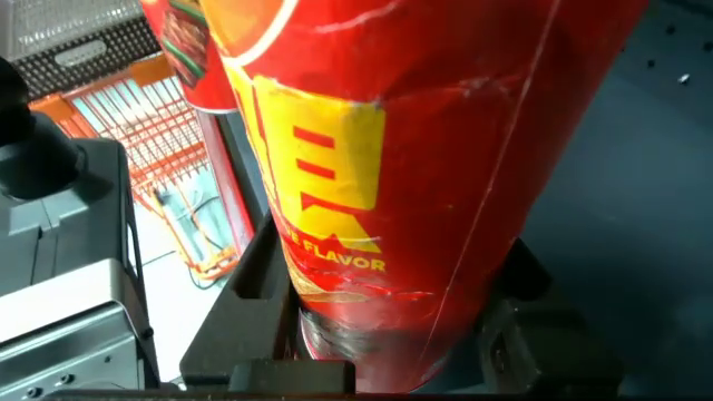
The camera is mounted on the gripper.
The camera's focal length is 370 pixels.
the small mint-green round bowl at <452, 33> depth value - No small mint-green round bowl in this image
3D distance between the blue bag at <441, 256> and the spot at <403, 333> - Not visible
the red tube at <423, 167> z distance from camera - 4.8 cm
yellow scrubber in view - No
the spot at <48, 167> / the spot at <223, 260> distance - 83.4 cm
